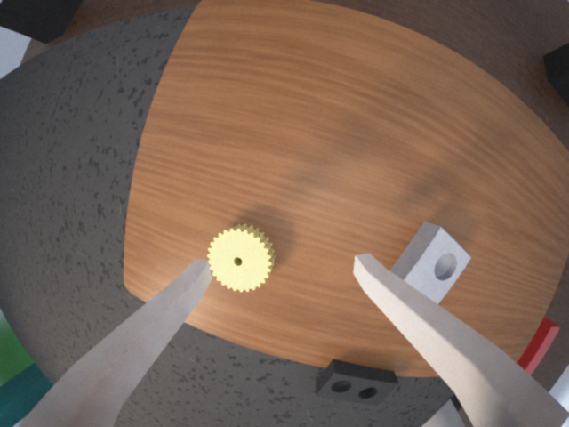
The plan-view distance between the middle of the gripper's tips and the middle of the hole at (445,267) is 11.2 centimetres.
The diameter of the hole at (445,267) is 2.0 centimetres.
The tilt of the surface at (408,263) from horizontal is 90°.
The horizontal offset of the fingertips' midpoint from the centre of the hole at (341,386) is 13.4 centimetres.
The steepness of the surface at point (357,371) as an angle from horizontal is 90°.
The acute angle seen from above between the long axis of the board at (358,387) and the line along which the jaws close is 23°.
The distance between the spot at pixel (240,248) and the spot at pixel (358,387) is 16.2 centimetres.
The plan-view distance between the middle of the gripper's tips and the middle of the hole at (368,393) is 15.8 centimetres.
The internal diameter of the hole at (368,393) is 1.8 centimetres.
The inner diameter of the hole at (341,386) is 1.8 centimetres.
